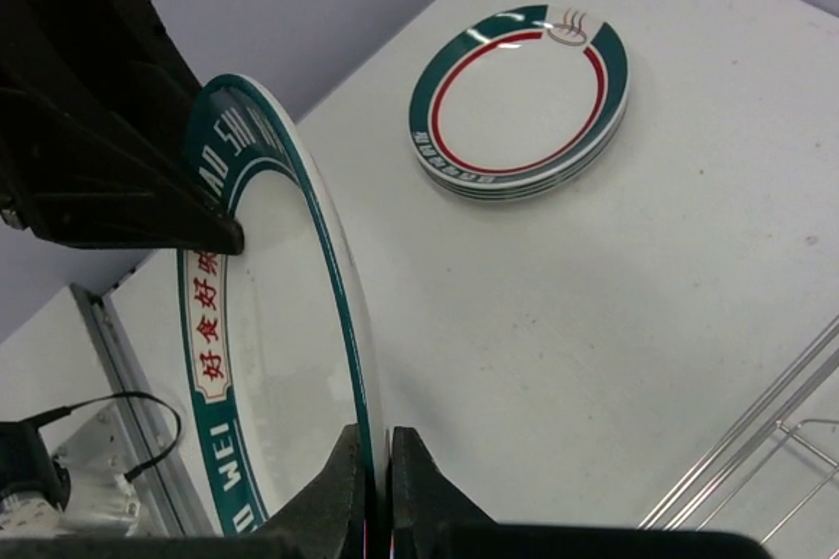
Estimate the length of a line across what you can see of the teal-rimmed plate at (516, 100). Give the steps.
Physical size ≈ 19.8 cm
Edge pixels: (414, 149), (623, 44)
Size in the image = sqrt((623 - 414)^2 + (149 - 44)^2) = 234 px
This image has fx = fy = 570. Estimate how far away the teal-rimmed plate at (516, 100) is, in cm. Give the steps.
Distance from the camera = focal length * physical size / size in the image = 570 * 19.8 / 234 = 48.2 cm
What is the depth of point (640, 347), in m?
0.432
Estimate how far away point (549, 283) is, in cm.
47.7
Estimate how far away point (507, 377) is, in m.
0.465
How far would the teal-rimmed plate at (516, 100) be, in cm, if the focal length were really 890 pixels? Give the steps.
Distance from the camera = focal length * physical size / size in the image = 890 * 19.8 / 234 = 75.3 cm
